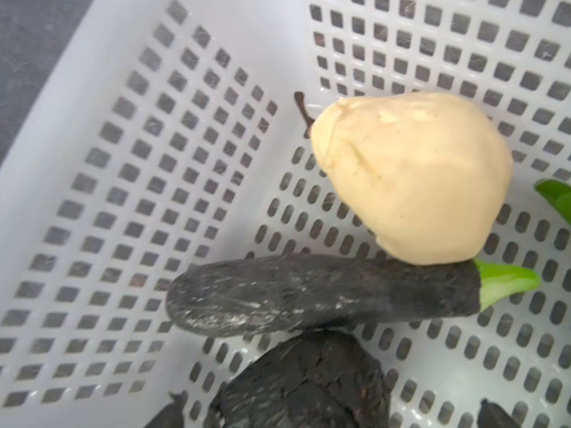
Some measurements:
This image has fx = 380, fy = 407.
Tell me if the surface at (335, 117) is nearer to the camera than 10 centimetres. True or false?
False
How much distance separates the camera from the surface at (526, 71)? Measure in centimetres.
Approximately 13.7 centimetres
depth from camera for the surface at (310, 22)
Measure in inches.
Approximately 7.1 inches
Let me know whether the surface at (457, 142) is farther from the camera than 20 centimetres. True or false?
False
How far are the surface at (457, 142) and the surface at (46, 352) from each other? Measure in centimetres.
Approximately 18.0 centimetres
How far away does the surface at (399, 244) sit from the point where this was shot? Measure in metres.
Approximately 0.143 metres
